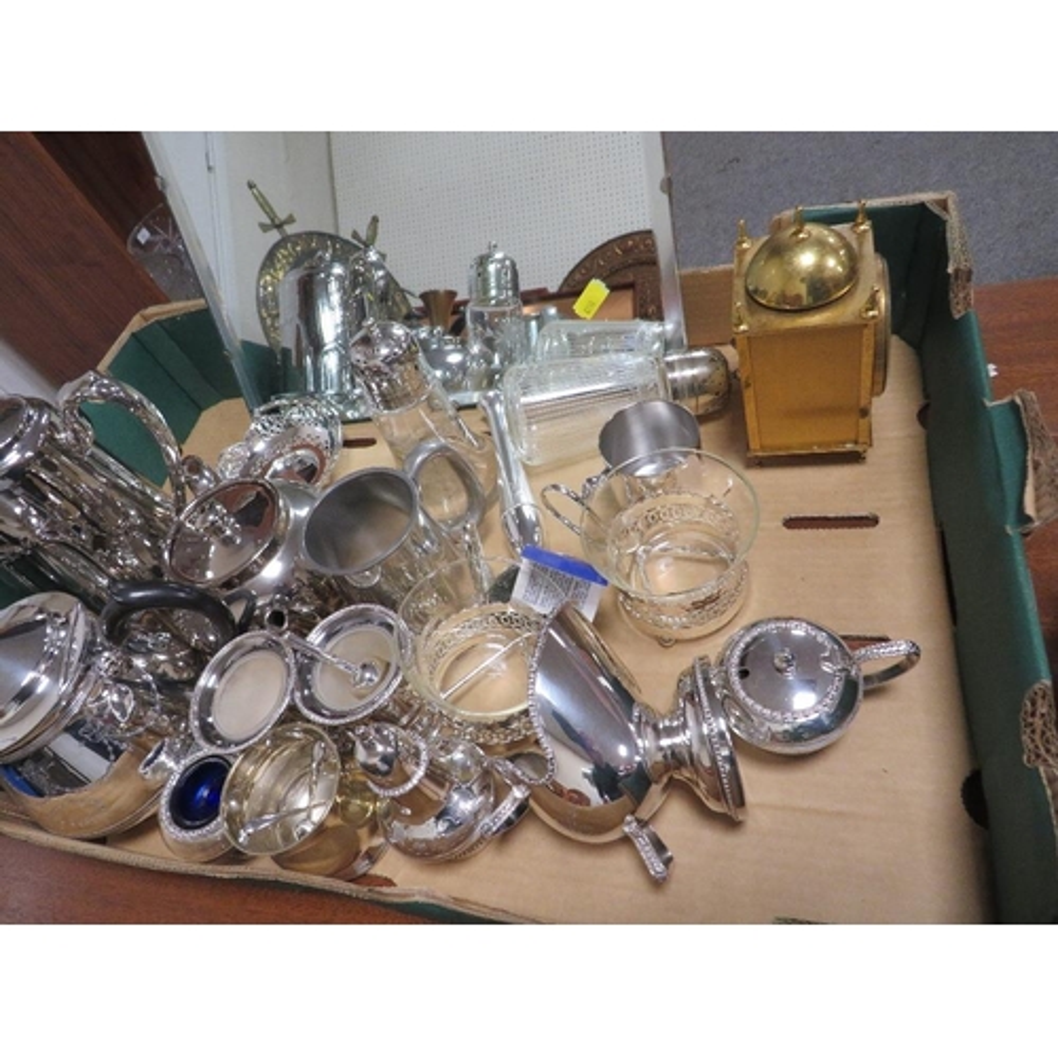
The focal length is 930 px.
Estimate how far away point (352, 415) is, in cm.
77.1
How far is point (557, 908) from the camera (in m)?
0.50
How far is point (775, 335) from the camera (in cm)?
56.2
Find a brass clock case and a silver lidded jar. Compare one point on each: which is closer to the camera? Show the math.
Brass clock case: at (803, 267), depth ~ 55.2 cm
Silver lidded jar: at (417, 411), depth ~ 63.5 cm
Comparison: 55.2 < 63.5
Answer: brass clock case
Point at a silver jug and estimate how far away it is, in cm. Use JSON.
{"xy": [621, 743], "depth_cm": 47.6}
